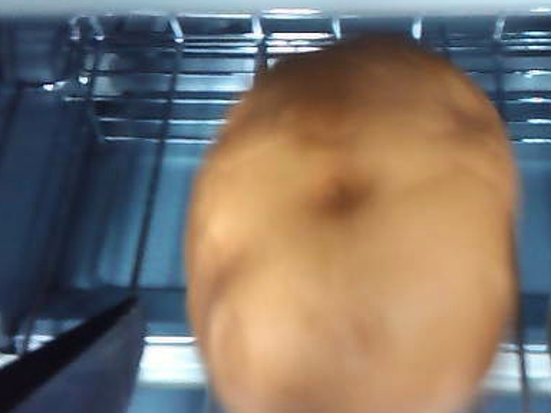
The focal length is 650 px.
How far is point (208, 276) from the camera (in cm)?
11.1
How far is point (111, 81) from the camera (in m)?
0.24
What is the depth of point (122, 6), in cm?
8.8
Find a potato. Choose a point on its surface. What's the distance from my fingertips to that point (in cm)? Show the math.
Where the fingertips would meet: at (362, 343), depth ≈ 12.3 cm
Potato: at (355, 240), depth ≈ 10.4 cm
Ahead = object depth - fingertip depth = 10.4 - 12.3 = -1.9 cm
Right of the fingertips ≈ -0.1 cm
Down from the fingertips ≈ -2.1 cm
Distance = sqrt(ahead^2 + right^2 + down^2) = sqrt((-1.9)^2 + (-0.1)^2 + (-2.1)^2) = 2.8 cm
